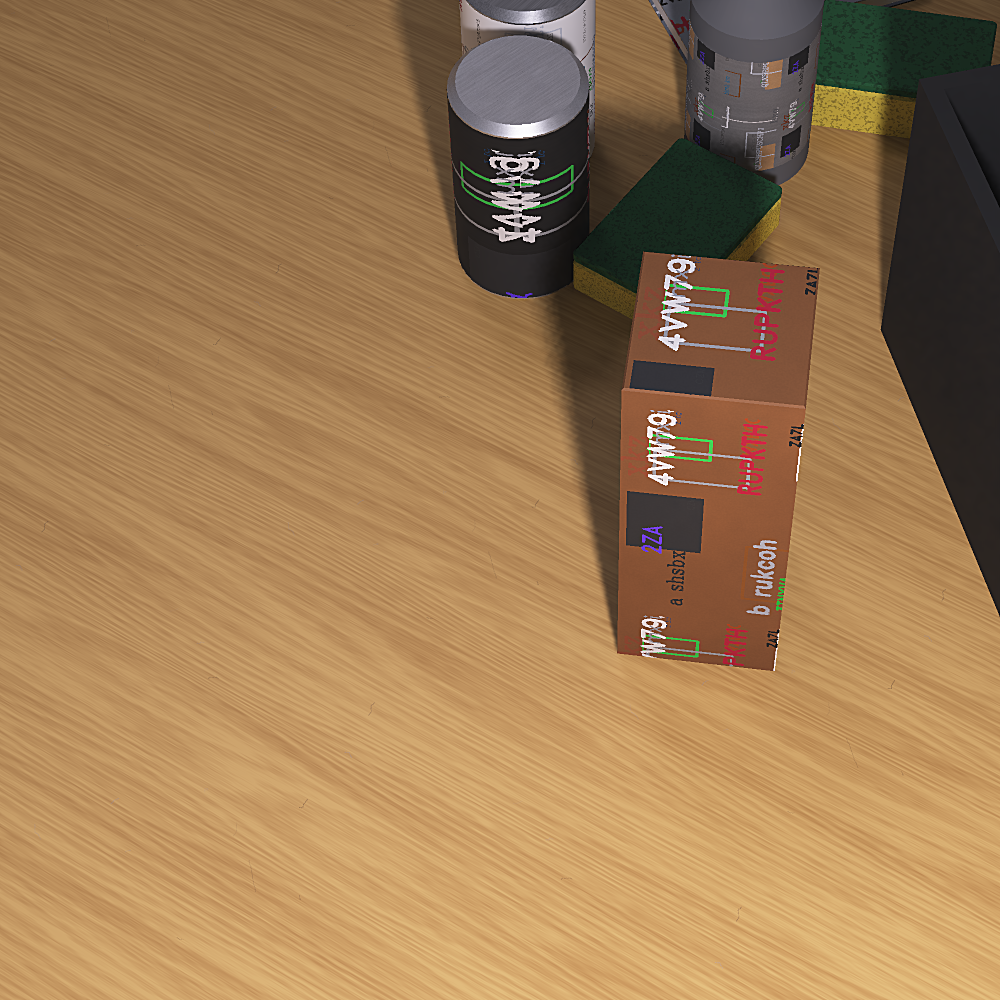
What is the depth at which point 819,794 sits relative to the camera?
1033mm

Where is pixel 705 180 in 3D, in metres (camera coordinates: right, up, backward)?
(0.102, 0.159, -1.203)

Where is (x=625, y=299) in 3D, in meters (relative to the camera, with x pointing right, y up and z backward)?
(0.061, 0.098, -1.177)

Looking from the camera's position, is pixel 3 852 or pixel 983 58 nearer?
pixel 3 852

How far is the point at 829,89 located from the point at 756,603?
334mm

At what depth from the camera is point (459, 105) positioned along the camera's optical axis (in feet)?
3.640

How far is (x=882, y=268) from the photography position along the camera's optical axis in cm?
120.2

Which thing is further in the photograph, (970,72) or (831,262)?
(831,262)

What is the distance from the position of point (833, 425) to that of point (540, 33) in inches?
9.16

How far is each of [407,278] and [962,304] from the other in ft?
0.974

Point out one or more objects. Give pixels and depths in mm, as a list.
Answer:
- can (519, 164): 1114 mm

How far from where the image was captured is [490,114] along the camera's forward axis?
3.620 ft

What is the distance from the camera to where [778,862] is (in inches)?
39.97

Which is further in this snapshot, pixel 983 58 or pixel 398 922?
pixel 983 58

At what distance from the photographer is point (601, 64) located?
1.291 metres

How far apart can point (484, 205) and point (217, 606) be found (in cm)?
22.8

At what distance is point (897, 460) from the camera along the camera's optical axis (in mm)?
1134

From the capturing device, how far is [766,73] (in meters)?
1.167
